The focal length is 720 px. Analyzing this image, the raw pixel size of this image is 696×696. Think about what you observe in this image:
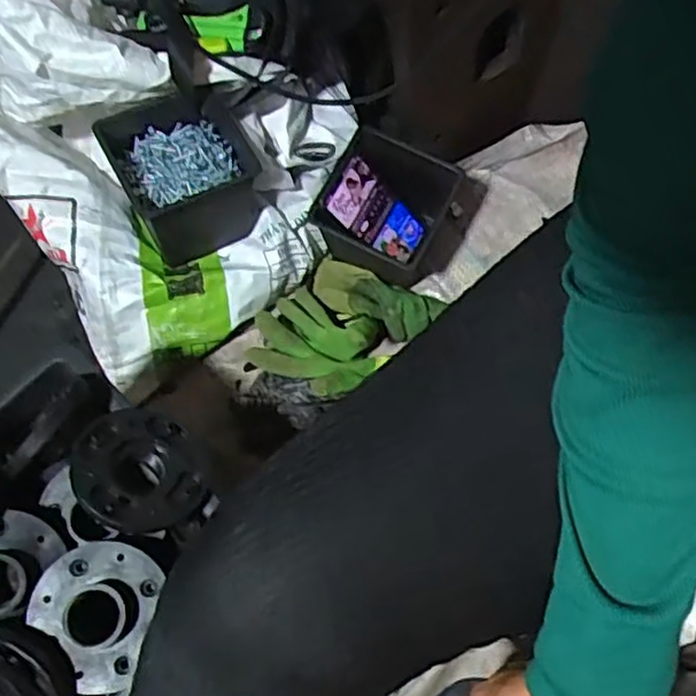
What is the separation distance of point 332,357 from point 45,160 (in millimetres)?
379

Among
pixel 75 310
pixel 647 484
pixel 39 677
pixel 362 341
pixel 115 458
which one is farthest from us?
pixel 75 310

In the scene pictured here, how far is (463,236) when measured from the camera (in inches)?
34.65

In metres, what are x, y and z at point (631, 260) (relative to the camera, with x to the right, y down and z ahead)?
(0.118, -0.037, 0.300)

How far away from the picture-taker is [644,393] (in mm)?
316

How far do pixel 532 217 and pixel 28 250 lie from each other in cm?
59.5

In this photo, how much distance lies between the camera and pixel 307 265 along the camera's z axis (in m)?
0.827

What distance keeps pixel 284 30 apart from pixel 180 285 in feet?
0.922

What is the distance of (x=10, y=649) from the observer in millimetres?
465

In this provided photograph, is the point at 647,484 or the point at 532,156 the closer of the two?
the point at 647,484

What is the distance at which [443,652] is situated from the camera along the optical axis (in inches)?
14.67

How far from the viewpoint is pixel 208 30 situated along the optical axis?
72.0cm

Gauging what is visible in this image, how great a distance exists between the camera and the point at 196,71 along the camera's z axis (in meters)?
0.729

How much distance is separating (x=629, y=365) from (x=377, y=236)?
519 mm

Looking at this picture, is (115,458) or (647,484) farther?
(115,458)

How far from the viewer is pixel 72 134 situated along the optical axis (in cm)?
84.0

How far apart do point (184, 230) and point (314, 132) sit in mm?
178

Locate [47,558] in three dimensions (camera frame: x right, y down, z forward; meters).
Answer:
(-0.217, 0.152, 0.520)

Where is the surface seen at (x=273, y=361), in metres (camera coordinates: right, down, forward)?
(-0.081, 0.014, 0.788)

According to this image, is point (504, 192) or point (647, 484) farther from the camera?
point (504, 192)

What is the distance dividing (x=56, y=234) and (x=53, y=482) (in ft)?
1.047

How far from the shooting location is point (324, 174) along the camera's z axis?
2.658 ft

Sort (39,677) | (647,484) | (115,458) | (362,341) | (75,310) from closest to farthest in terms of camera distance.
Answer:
1. (647,484)
2. (39,677)
3. (115,458)
4. (362,341)
5. (75,310)
